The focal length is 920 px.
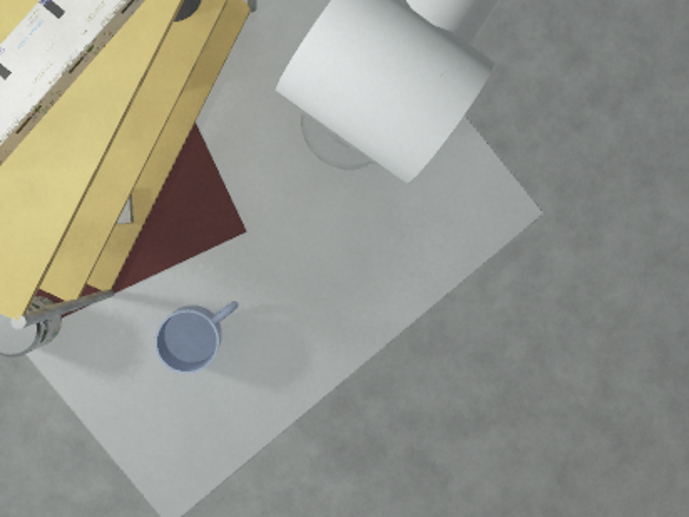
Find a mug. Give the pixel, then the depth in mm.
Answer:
[191, 337], 1212 mm

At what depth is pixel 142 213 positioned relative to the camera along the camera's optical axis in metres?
1.193

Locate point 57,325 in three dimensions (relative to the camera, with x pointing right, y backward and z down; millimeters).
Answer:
(-367, -1171, 85)

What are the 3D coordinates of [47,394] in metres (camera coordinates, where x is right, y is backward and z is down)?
(-0.590, -1.821, 0.268)

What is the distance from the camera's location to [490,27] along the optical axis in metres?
1.896

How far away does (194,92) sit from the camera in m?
1.198

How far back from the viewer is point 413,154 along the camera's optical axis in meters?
0.577

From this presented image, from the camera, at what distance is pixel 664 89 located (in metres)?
1.933

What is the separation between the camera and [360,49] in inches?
21.87

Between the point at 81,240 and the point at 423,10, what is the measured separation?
1.731 feet

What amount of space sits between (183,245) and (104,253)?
102 millimetres

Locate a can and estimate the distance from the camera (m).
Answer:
(22, 338), 1.074 m

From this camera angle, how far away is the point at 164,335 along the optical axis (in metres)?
1.209

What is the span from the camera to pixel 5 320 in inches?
42.19

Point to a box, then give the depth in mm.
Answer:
(40,57), 703 mm
